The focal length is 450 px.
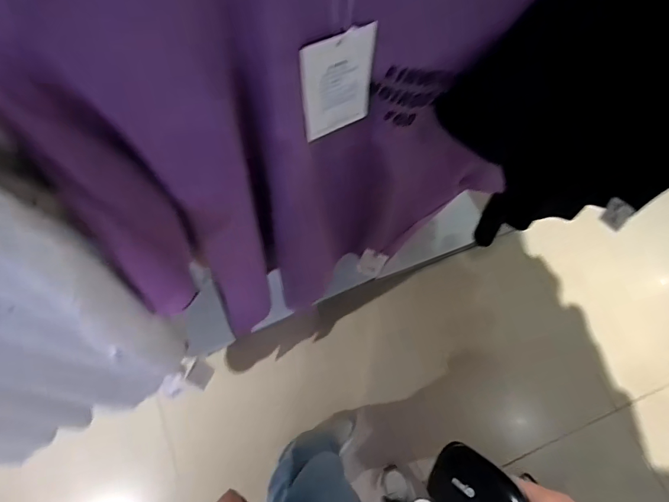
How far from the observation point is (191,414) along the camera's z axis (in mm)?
1222

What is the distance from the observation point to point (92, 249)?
342 mm

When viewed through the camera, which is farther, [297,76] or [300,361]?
[300,361]

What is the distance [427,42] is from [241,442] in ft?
3.781

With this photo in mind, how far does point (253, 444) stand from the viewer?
1237 mm

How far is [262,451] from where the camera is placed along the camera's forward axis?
48.71 inches

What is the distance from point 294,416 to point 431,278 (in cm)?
63.5

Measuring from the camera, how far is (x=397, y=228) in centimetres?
76.9

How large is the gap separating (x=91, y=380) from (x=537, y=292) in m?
1.323

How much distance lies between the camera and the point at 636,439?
4.505 ft

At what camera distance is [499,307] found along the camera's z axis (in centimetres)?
153.4

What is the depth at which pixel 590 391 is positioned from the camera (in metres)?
1.438

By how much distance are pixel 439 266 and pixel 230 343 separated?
730mm

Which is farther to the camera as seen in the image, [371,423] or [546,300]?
[546,300]

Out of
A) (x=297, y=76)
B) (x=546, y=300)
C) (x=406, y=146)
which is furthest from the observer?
(x=546, y=300)

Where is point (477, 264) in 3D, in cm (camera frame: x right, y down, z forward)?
(48.5, 4.6, 151.6)

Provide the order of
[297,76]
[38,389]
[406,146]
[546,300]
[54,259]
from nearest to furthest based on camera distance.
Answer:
[54,259]
[297,76]
[406,146]
[38,389]
[546,300]

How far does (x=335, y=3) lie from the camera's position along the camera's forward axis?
32.1cm

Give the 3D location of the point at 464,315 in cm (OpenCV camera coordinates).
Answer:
(45.1, 22.4, 154.5)

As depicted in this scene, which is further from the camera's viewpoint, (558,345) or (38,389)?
(558,345)

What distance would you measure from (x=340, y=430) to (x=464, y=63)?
100.6cm

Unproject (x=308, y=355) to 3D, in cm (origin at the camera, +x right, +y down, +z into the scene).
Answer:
(-7.7, 31.2, 133.2)

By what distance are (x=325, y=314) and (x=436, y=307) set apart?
42.2cm
